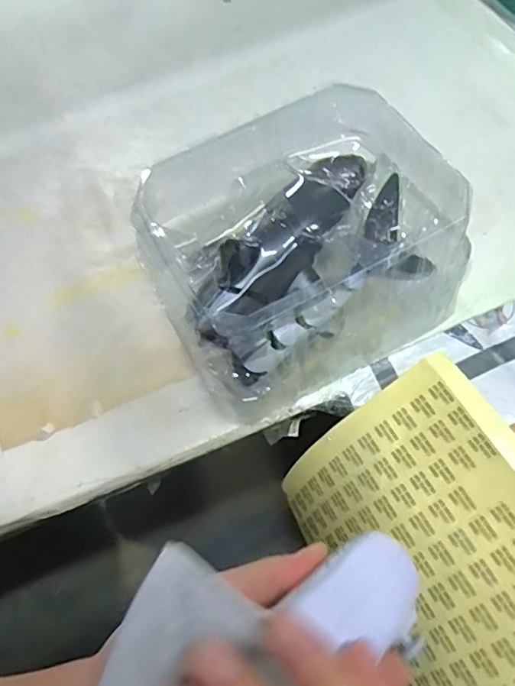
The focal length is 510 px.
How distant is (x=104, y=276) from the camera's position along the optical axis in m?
0.428

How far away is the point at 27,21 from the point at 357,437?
1.748 ft

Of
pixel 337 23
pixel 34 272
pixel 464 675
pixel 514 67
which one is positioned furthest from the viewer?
pixel 337 23

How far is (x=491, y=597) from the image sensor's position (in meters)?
0.305

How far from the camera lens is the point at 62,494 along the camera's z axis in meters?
0.346

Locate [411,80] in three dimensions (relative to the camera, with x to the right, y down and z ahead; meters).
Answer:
(0.143, -0.243, 0.476)

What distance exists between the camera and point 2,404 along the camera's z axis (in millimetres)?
374

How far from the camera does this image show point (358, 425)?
35.9cm

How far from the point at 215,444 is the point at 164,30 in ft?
1.436

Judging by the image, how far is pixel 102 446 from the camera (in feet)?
1.178

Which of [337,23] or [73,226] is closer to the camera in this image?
[73,226]

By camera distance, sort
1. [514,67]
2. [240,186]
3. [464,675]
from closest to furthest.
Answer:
[464,675] < [240,186] < [514,67]

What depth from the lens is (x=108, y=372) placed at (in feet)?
1.283

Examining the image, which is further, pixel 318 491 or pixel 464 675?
pixel 318 491

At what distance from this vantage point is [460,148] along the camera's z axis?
17.21 inches

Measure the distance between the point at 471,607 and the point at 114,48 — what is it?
57.1 cm

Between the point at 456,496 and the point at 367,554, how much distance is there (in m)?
0.130

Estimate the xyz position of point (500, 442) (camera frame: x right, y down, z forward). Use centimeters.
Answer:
(14.9, 6.1, 31.5)

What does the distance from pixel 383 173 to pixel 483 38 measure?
254mm

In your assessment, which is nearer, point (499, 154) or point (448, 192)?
point (448, 192)

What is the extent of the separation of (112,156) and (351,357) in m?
0.299

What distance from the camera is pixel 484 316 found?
380 millimetres

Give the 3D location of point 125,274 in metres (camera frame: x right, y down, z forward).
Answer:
(-0.110, -0.057, 0.429)
